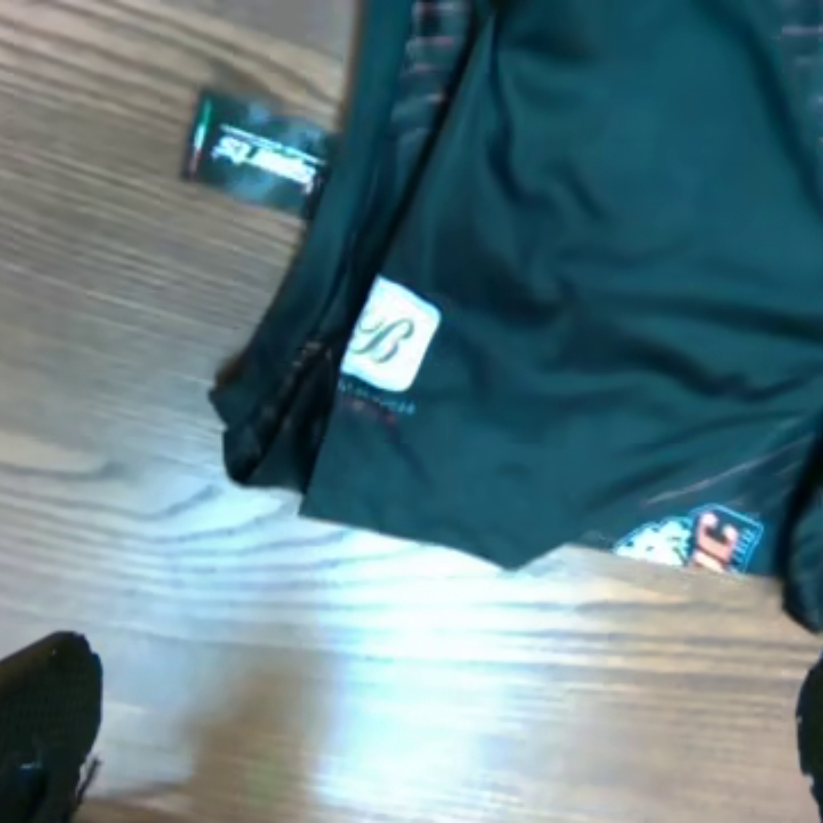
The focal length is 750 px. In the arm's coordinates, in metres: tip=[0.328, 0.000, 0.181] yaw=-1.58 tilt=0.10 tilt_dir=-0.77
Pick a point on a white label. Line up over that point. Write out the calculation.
White label: at (398, 318)
Where the gripper would land: (417, 327)
Gap right in the image ≈ -0.007 m
Gap up in the image ≈ 0.003 m
Image right, in the arm's axes = (cos(yaw), sin(yaw)) = (cos(-1.58), sin(-1.58)) = (-0.009, -1.000)
Image up, in the arm's axes = (-sin(yaw), cos(yaw)) = (1.000, -0.009)
Move = gap right * image right + gap up * image up = -0.007 * (-0.009, -1.000) + 0.003 * (1.000, -0.009) = (0.003, 0.007) m
Goal = tip + move = (0.328, 0.000) + (0.003, 0.007) = (0.331, 0.007) m
Distance to move = sqrt(0.003^2 + 0.007^2) = 0.008 m
Lined up to begin with (within 0.02 m)? 0.008 < 0.02, so yes
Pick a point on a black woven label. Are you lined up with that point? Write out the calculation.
Black woven label: at (257, 152)
Where the gripper would land: (417, 327)
Gap right in the image ≈ -0.053 m
Gap up in the image ≈ 0.056 m
Image right, in the arm's axes = (cos(yaw), sin(yaw)) = (cos(-1.58), sin(-1.58)) = (-0.009, -1.000)
Image up, in the arm's axes = (-sin(yaw), cos(yaw)) = (1.000, -0.009)
Move = gap right * image right + gap up * image up = -0.053 * (-0.009, -1.000) + 0.056 * (1.000, -0.009) = (0.056, 0.052) m
Goal = tip + move = (0.328, 0.000) + (0.056, 0.052) = (0.384, 0.052) m
Distance to move = sqrt(0.056^2 + 0.052^2) = 0.076 m
Lined up (within 0.02 m)? 0.076 >= 0.02, so no
